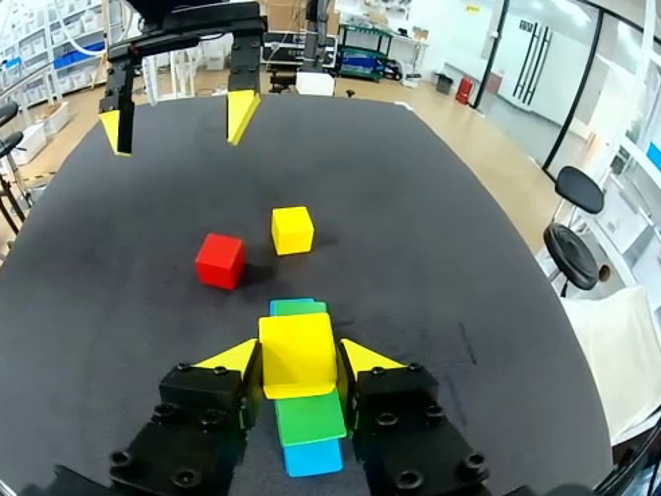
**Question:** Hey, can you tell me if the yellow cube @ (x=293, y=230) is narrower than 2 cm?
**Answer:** No

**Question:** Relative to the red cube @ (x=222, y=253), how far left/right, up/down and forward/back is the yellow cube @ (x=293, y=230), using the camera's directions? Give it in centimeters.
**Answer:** Right by 5.3 cm, up by 1.8 cm, forward by 2.6 cm

